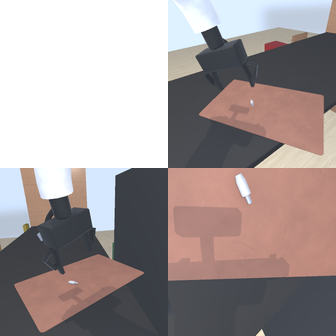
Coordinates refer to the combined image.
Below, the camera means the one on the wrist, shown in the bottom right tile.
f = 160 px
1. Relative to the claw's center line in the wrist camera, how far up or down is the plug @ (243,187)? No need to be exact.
Up: 58mm
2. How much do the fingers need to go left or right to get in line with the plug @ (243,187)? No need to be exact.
Left: 5mm
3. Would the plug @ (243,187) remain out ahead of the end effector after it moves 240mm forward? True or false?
False
